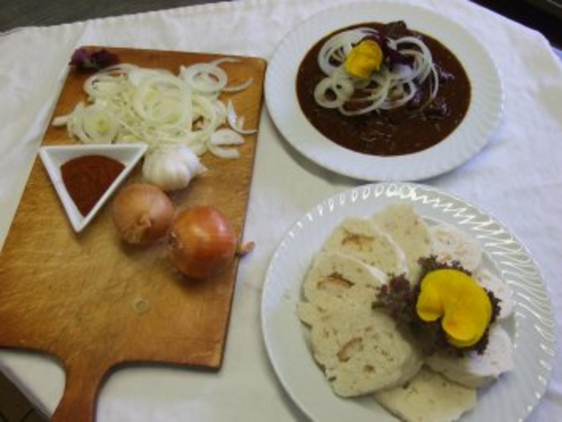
Input: Assess if the bread dumpling slice seen at (362, 351) is at a larger distance from the camera than the white triangular bowl.
Output: no
Input: How long would a straight line from the white triangular bowl seen at (81, 150) to the brown stew seen at (397, 120) be?
Output: 13.0 inches or so.
Input: is the camera less than 19 inches away from the pile of sliced onion seen at (159, 107)
Output: no
Input: What's the distance from my viewpoint to the whole brown onion seen at (202, 242)?
Output: That's 33.0 inches.
Input: is the brown stew further away than 70 inches from cam
Output: no
Input: quick check: the surface at (74, 96) or the surface at (196, 250) closer to cam?
Output: The surface at (196, 250) is the nearer one.
Input: Please report the distance between the lens and the surface at (394, 353).
Output: It's about 29.9 inches away.
Input: At what distance from the camera does the surface at (337, 152) appear?
Output: 36.6 inches from the camera.
